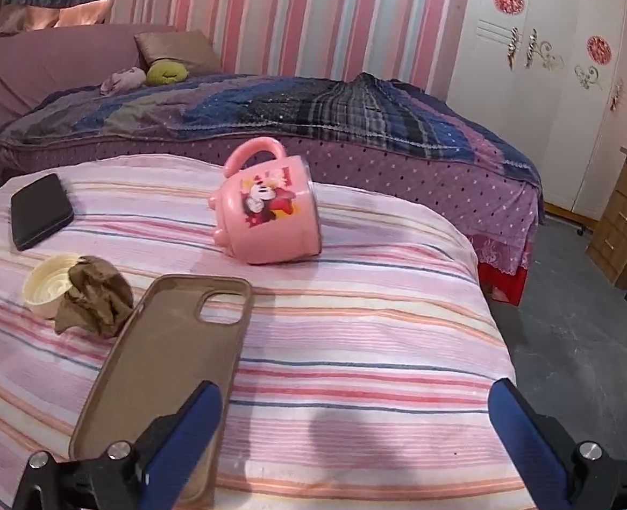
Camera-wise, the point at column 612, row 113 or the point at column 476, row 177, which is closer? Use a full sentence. In the depth comparison of the point at column 612, row 113 and the point at column 476, row 177, the closer one is the point at column 476, row 177.
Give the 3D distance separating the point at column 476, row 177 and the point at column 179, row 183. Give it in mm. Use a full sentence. Measured point to point, the point at column 476, row 177 and the point at column 179, row 183 are 655 millimeters apart.
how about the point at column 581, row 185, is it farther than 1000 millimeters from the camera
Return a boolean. true
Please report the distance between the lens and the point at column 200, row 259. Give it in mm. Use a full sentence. Measured from the camera, the point at column 200, row 259 is 248 millimeters away.
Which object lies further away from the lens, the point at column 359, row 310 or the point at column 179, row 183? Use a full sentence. Measured from the camera, the farther of the point at column 359, row 310 and the point at column 179, row 183 is the point at column 179, row 183.
